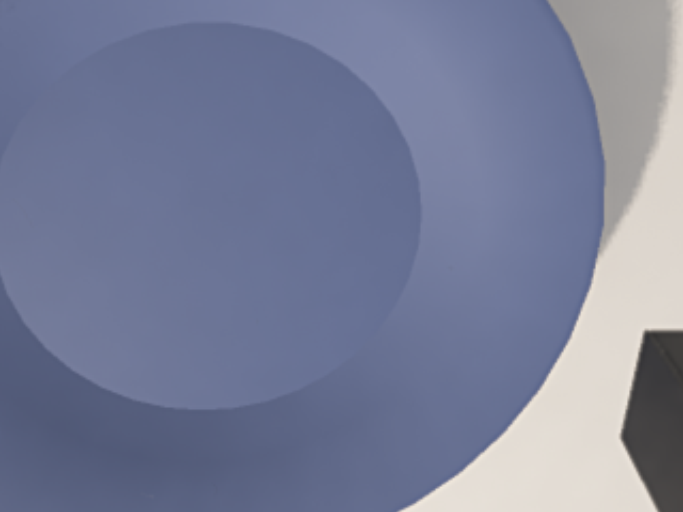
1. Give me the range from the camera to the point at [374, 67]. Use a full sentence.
The depth of the point at [374, 67] is 21 centimetres.
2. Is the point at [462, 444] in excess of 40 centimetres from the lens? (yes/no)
No
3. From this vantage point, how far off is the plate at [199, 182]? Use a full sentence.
The camera sees the plate at [199, 182] at a depth of 21 centimetres.
